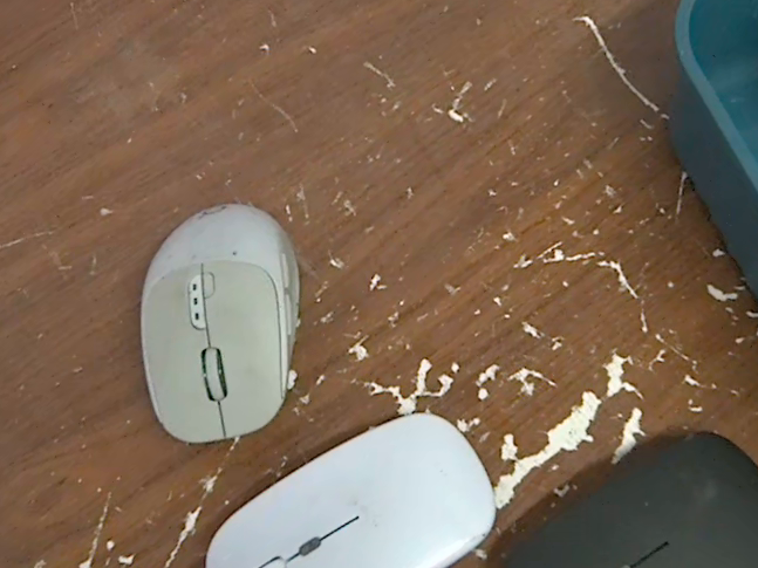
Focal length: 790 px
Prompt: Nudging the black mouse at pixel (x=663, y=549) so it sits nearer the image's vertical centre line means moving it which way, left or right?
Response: Left.

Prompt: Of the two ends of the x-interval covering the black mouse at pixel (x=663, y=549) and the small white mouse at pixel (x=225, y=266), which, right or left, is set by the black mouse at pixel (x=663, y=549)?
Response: Right.

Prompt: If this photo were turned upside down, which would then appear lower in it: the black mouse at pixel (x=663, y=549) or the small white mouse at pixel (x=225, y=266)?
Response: The small white mouse.

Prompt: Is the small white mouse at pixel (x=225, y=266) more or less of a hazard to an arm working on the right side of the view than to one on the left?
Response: Less.

